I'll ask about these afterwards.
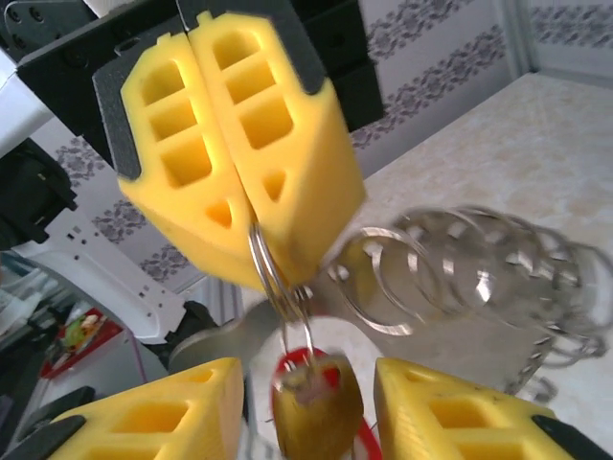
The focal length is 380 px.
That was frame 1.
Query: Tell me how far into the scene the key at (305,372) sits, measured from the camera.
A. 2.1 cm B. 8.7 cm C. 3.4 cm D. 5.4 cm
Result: B
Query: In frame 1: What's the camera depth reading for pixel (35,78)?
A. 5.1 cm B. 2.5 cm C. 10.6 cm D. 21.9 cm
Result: C
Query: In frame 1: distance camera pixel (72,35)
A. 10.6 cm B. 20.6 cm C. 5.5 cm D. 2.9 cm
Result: A
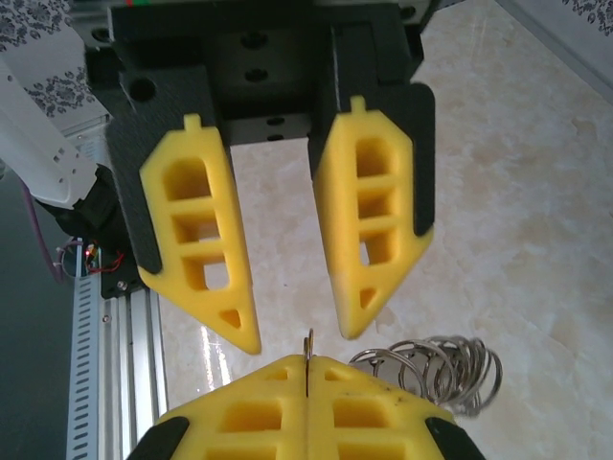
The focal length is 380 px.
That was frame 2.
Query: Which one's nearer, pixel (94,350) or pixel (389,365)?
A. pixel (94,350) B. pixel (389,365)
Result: B
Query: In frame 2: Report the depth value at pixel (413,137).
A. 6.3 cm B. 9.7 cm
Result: B
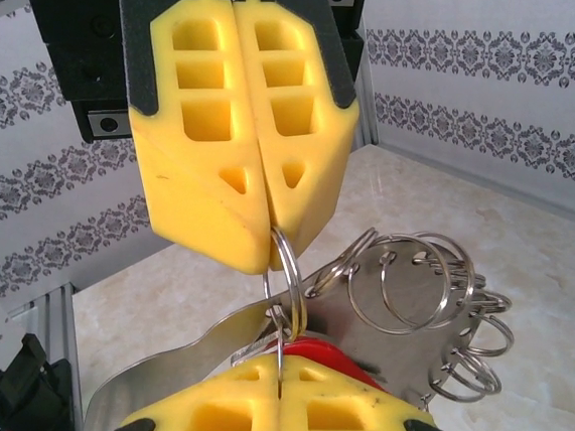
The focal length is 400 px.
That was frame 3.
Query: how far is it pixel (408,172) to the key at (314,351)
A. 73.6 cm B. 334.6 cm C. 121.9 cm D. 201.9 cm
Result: A
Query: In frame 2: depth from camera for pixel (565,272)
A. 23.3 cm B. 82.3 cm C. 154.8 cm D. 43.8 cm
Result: D
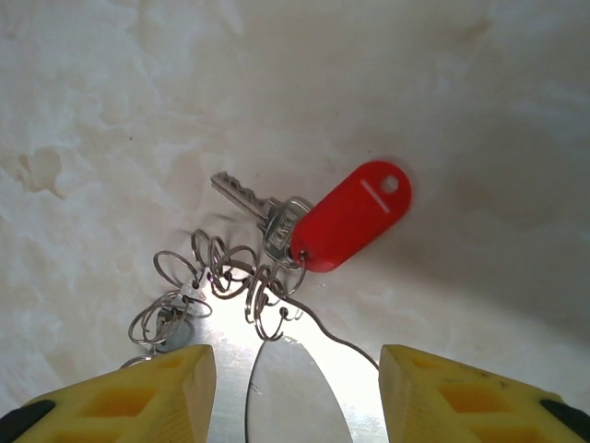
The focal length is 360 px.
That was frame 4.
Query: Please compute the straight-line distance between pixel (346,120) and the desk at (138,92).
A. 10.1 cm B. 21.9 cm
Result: A
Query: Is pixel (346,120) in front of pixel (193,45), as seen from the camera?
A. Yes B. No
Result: A
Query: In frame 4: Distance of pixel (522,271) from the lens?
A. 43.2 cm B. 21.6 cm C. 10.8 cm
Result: C
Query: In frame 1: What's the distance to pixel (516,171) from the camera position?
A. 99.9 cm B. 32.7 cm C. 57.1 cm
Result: C
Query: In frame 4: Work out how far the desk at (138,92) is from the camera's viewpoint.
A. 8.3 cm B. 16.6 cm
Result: B
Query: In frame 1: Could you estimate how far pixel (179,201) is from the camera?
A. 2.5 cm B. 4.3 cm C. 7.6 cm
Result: C
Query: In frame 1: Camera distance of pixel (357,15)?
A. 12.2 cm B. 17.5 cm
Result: A
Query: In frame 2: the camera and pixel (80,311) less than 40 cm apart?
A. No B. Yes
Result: A
